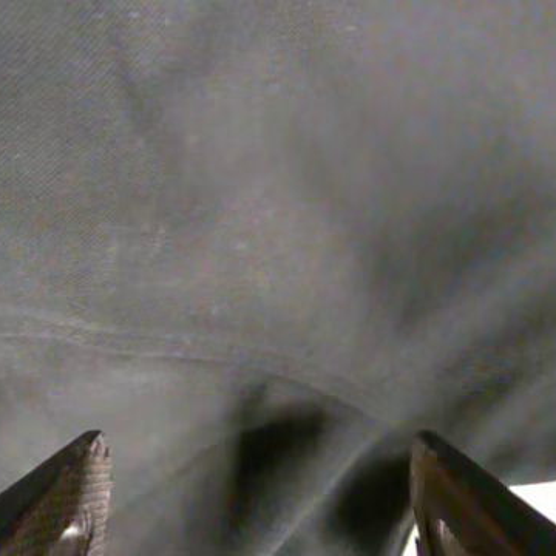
Say whether the black fabric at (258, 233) is less than 90 millimeters from the pincer tips. Return a boolean.
True
